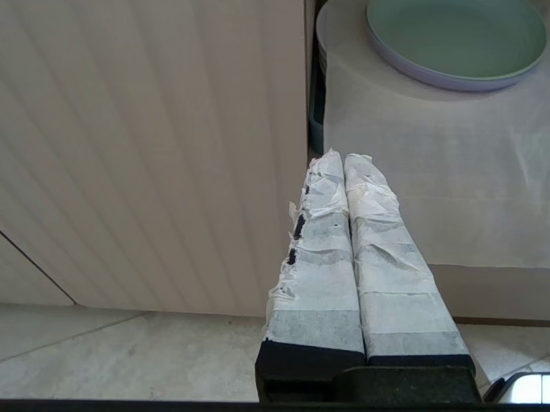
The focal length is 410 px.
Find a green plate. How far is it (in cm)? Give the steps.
Pixel: (457, 24)
Opposite edges: (366, 8), (542, 52)
Size in pixels = sqrt((542 - 366)^2 + (52 - 8)^2) = 181 px
True size: about 18.8 cm
Distance = focal length * true size / size in pixels = 410 * 18.8 / 181 = 42.6 cm
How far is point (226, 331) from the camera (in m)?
0.713
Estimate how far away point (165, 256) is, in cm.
53.2
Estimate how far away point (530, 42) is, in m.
0.431
